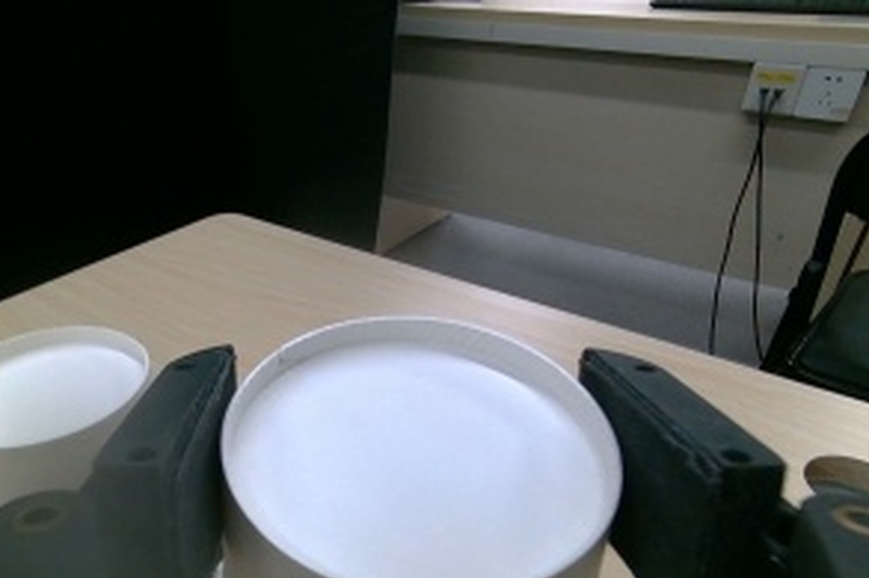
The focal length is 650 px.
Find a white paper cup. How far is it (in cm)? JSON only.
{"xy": [422, 457], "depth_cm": 8.4}
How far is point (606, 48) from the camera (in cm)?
126.9
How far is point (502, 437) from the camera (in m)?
0.087
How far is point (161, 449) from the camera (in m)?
0.071
